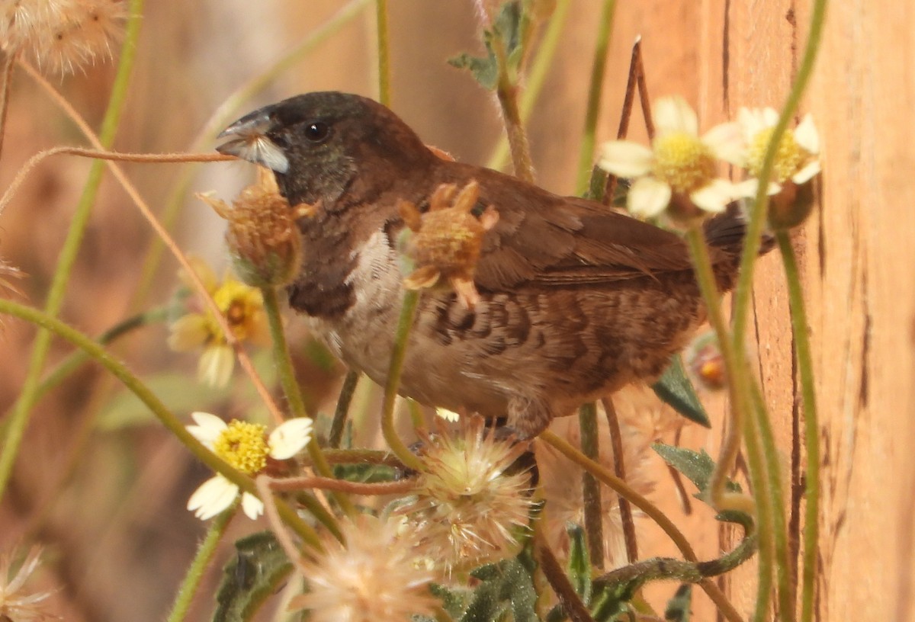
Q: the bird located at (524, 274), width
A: 4.4 centimeters
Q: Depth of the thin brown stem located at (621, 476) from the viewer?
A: 25.5 centimeters
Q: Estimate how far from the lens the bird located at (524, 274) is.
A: 24.7 centimeters
